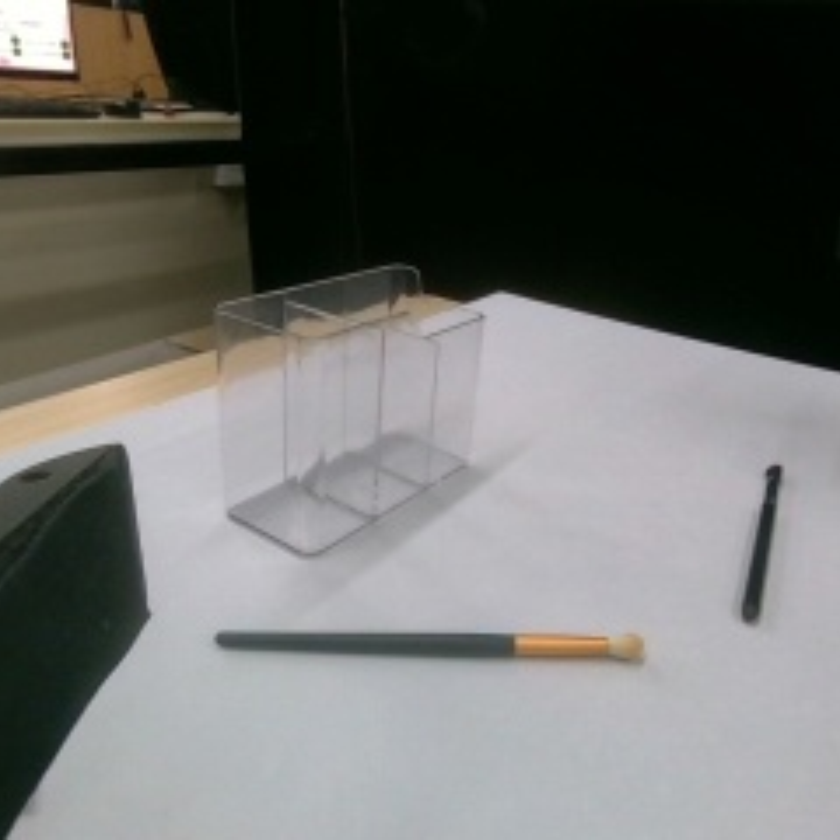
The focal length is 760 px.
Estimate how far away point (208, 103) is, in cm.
187.2
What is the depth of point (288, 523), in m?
0.33
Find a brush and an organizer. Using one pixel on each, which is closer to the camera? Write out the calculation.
Brush: pixel (488, 645), depth ≈ 28.1 cm
Organizer: pixel (348, 355), depth ≈ 31.0 cm
Comparison: 28.1 < 31.0
Closer to the camera: brush
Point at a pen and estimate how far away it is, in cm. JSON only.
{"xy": [775, 470], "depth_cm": 42.5}
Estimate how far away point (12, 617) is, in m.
0.06
